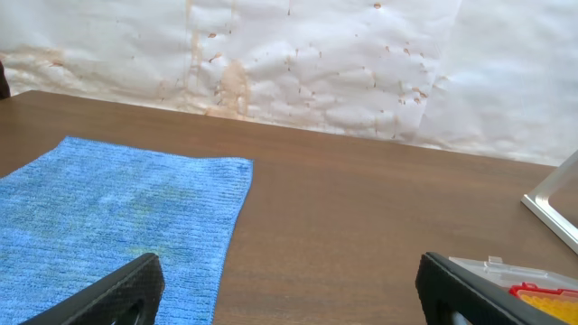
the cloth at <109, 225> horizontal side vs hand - Left.
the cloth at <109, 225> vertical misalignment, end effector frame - 12 centimeters down.
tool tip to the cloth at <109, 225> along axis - 17 centimeters.
